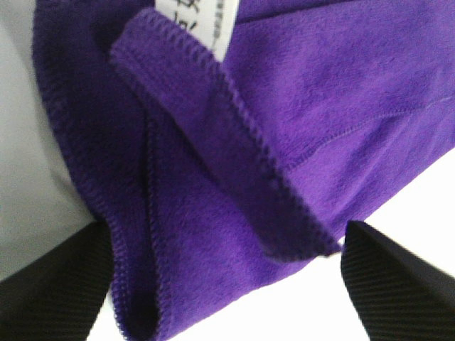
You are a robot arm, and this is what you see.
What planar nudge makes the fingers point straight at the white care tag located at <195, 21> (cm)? Left 0.9 centimetres / up 7.2 centimetres.
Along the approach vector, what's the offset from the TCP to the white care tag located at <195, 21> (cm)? Approximately 1.8 centimetres.
